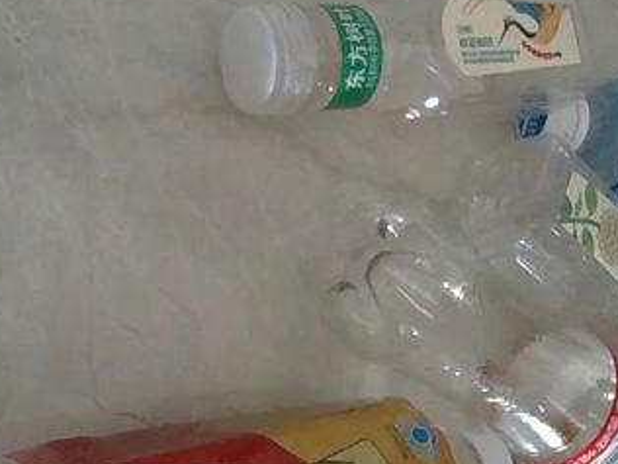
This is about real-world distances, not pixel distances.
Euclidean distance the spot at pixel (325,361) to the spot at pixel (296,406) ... 2.1 cm
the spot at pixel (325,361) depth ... 31.1 cm
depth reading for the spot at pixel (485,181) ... 34.3 cm
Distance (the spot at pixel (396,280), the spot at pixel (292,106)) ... 7.2 cm
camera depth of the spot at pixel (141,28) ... 28.0 cm
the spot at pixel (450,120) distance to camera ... 36.1 cm
